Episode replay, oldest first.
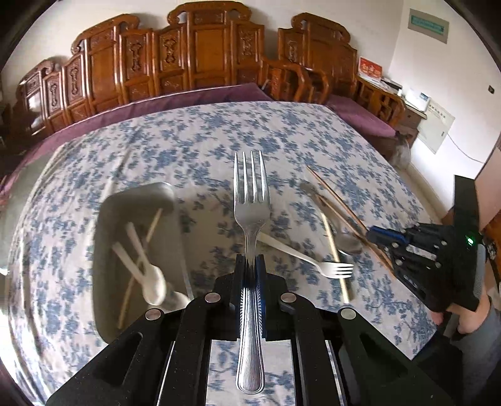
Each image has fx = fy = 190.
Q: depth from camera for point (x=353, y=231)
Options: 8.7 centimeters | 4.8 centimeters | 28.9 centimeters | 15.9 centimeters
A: 28.9 centimeters
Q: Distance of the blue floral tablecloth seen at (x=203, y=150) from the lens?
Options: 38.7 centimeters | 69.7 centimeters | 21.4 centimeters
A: 38.7 centimeters
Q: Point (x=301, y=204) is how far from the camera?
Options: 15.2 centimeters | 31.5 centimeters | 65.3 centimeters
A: 31.5 centimeters
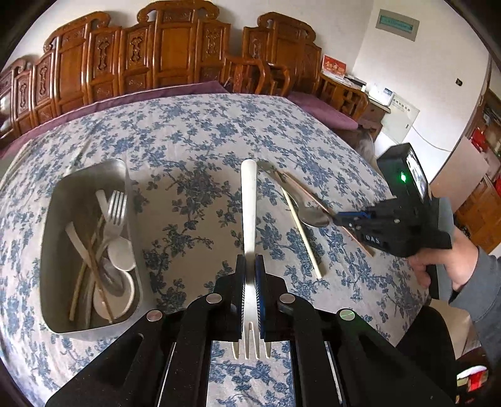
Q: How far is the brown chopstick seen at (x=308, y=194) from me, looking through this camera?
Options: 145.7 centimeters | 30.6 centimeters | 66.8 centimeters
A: 30.6 centimeters
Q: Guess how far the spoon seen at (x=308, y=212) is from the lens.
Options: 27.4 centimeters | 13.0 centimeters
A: 27.4 centimeters
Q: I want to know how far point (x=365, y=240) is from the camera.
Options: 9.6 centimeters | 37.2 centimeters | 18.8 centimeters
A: 18.8 centimeters
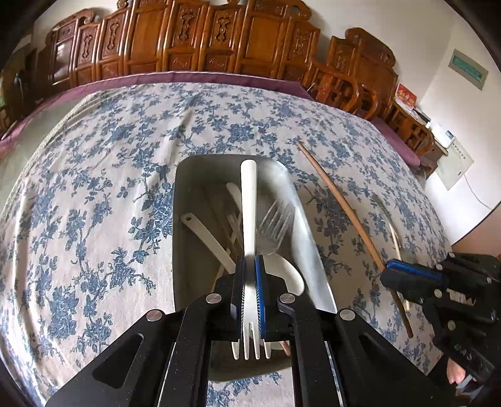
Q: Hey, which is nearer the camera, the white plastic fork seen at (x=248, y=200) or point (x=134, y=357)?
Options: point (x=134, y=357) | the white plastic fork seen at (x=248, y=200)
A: point (x=134, y=357)
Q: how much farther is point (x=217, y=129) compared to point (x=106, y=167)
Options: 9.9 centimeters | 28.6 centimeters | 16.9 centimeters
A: 9.9 centimeters
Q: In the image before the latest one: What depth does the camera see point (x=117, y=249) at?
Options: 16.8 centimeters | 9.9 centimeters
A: 16.8 centimeters
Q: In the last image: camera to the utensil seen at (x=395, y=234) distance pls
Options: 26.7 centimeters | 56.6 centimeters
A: 26.7 centimeters
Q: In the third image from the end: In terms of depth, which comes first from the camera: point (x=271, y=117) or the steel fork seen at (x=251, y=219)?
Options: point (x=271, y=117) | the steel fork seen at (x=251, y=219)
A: the steel fork seen at (x=251, y=219)
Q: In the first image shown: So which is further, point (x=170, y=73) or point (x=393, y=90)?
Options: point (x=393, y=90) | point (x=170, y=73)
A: point (x=393, y=90)
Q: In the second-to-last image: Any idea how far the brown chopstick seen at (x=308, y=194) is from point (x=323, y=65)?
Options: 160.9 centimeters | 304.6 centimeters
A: 160.9 centimeters
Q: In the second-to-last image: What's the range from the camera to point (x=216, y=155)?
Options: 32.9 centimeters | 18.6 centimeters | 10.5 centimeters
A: 32.9 centimeters
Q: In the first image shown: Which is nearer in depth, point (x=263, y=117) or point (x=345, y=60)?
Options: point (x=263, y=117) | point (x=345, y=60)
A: point (x=263, y=117)
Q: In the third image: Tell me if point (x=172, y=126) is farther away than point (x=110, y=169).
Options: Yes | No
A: Yes
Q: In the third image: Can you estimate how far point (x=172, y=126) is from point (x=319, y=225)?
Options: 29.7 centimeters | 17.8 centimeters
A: 29.7 centimeters
